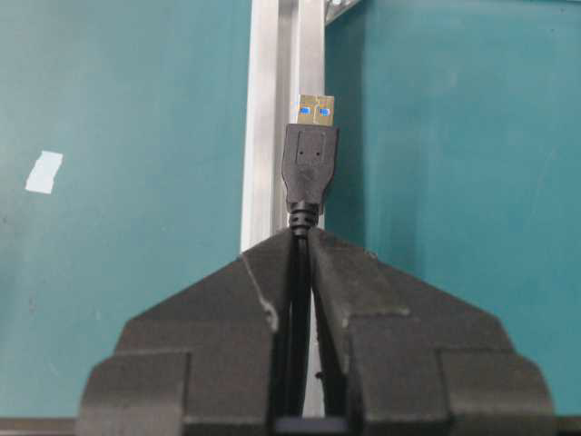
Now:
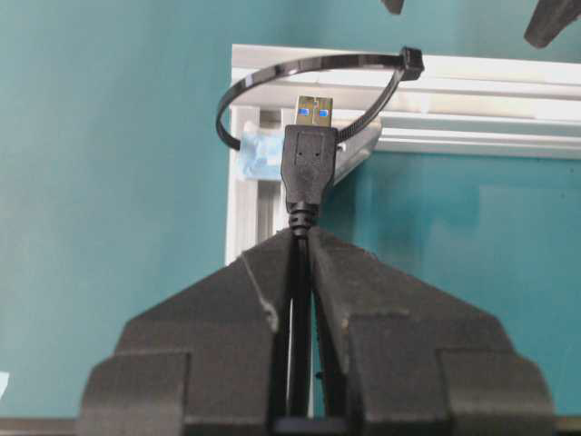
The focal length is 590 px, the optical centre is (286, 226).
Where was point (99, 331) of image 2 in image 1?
[138, 125]
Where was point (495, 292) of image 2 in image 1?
[485, 108]
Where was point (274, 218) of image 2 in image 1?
[292, 25]
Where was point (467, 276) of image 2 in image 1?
[460, 94]
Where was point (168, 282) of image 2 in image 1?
[198, 89]
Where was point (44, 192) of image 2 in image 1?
[89, 13]
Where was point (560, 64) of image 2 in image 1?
out of view
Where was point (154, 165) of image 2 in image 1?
out of view
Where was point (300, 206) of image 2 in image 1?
moved
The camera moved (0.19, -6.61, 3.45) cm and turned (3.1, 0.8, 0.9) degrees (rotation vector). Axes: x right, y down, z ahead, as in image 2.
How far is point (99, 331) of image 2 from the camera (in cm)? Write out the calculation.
In image 1: (138, 125)
Lens distortion: small
Corrected for the turn = (138, 125) rotated by (-3.1, -0.8, -0.9) degrees = (129, 160)
Shift in y = 160 - 331 = -171 px
Pixels from centre = 160 - 226 = -66 px
Depth = (focal length * move down - pixels from centre * move ahead) / shift = (590 * (-6.61) - (-66) * 3.45) / (-171) = (-3899.9 - (-227.7)) / (-171) = -3672.2 / (-171) = 21.5 cm
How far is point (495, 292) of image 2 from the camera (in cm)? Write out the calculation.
In image 1: (485, 108)
Lens distortion: small
Corrected for the turn = (485, 108) rotated by (-3.1, -0.8, -0.9) degrees = (472, 138)
Shift in y = 138 - 292 = -154 px
Pixels from centre = 138 - 226 = -88 px
Depth = (focal length * move down - pixels from centre * move ahead) / shift = (590 * (-6.61) - (-88) * 3.45) / (-154) = (-3899.9 - (-303.6)) / (-154) = -3596.3 / (-154) = 23.4 cm
